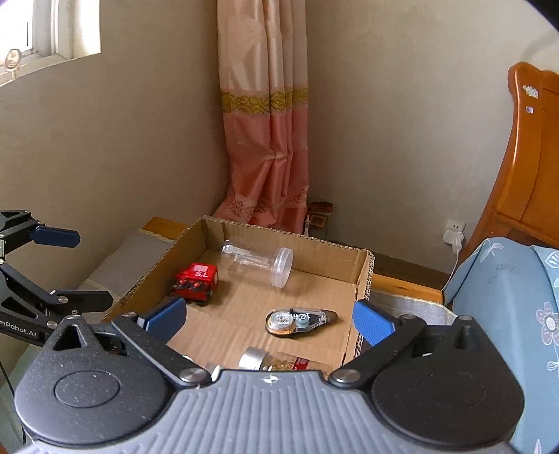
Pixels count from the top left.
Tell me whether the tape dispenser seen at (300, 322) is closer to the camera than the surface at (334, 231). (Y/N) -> Y
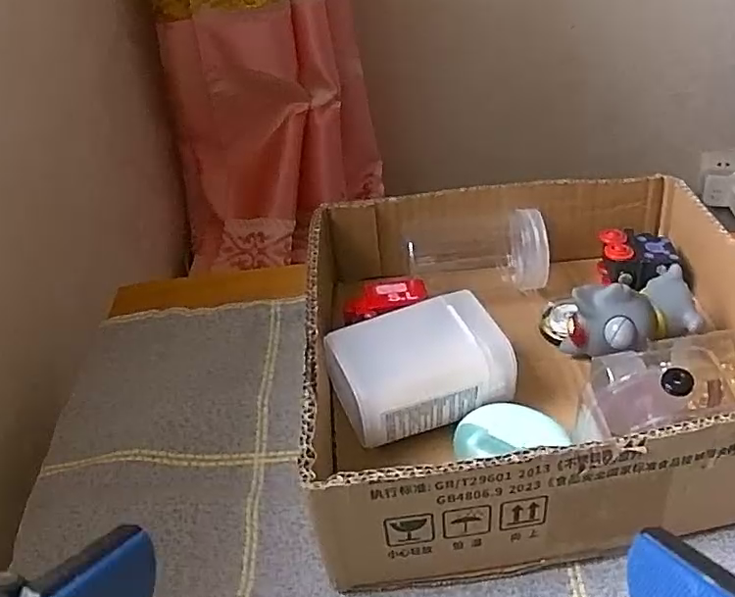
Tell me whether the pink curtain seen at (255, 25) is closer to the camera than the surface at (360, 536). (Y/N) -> N
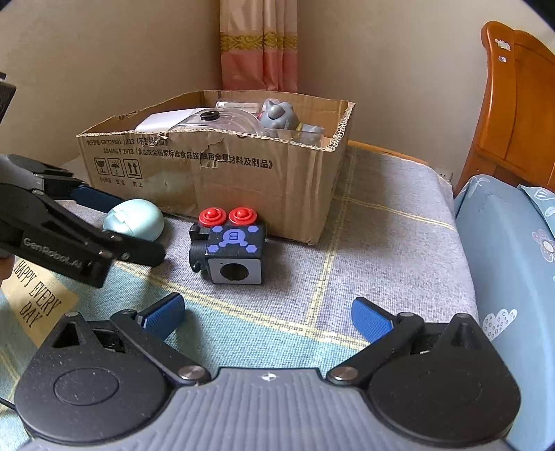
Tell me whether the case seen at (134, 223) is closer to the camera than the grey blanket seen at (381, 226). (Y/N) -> Y
